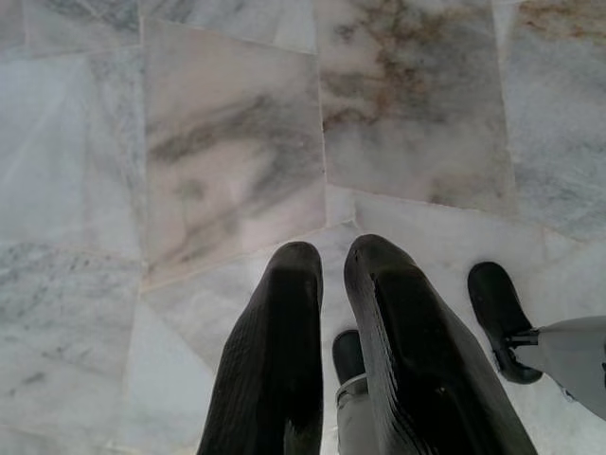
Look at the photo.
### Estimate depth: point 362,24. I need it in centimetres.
Around 70.6 centimetres

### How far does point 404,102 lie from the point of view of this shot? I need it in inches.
Around 27.1 inches

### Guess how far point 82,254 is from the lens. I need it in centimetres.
Around 71.8 centimetres

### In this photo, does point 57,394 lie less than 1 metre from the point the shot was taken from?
Yes

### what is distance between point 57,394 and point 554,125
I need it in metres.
Around 1.020 metres

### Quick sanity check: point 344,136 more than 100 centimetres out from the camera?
No

